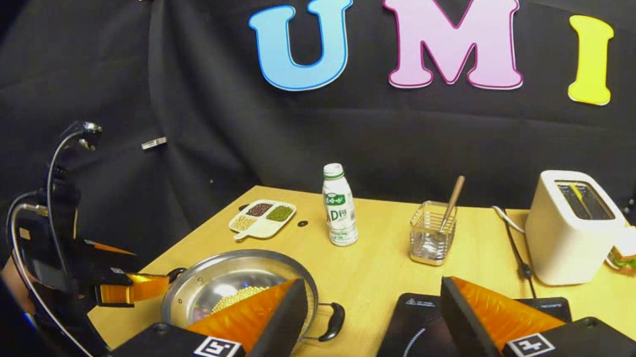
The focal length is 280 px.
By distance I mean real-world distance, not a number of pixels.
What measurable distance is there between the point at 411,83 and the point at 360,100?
0.531ft

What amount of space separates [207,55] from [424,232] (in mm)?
904

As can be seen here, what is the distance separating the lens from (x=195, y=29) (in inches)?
29.75

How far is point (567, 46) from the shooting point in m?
0.411

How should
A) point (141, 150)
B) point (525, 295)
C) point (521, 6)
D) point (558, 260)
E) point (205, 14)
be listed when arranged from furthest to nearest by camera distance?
point (141, 150), point (205, 14), point (521, 6), point (525, 295), point (558, 260)

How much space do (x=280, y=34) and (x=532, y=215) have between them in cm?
89.2

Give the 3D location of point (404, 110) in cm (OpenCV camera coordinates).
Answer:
(24.1, -21.8, 71.6)

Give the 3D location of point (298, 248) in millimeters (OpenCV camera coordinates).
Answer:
(-51, 189, 627)

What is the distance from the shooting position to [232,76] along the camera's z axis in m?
0.836

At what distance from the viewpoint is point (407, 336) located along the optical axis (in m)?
0.299

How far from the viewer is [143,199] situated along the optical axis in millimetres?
1048

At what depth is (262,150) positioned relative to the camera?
0.946m

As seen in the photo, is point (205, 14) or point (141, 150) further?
point (141, 150)

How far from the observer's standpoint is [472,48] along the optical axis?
549 millimetres

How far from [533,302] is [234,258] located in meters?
0.526

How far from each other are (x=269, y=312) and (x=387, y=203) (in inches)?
26.80

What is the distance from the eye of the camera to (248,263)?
493mm

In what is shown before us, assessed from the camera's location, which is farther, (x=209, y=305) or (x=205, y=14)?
(x=205, y=14)

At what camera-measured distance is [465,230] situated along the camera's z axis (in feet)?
1.851

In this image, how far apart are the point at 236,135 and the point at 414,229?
707mm

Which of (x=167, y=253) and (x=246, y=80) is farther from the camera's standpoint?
(x=246, y=80)

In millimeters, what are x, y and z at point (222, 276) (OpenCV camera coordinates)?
(-194, 215, 479)

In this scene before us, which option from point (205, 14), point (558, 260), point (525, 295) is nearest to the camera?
point (558, 260)
